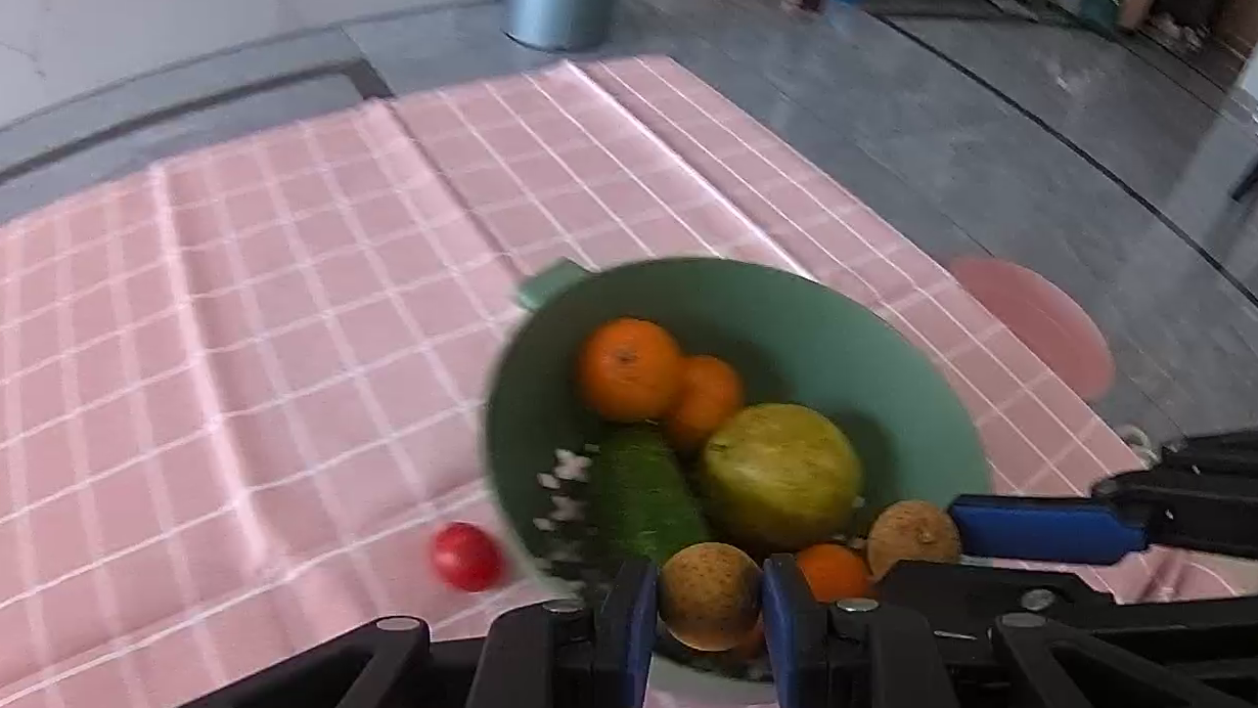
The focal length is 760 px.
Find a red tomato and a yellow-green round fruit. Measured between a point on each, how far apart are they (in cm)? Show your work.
Red tomato: at (465, 558), depth ≈ 27.6 cm
Yellow-green round fruit: at (782, 476), depth ≈ 29.5 cm
Difference in the image plane ≈ 12.5 cm
Depth difference = 29.5 - 27.6 = 1.9 cm
Total distance = √(difference in the image plane² + depth difference²) = √(12.5² + 1.9²) = 12.6 cm
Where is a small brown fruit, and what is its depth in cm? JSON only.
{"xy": [711, 593], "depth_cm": 14.0}
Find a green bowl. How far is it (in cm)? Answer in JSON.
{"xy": [880, 363], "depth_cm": 33.9}
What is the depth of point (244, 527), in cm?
27.5
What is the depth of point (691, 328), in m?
0.345
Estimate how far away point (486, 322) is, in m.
0.385
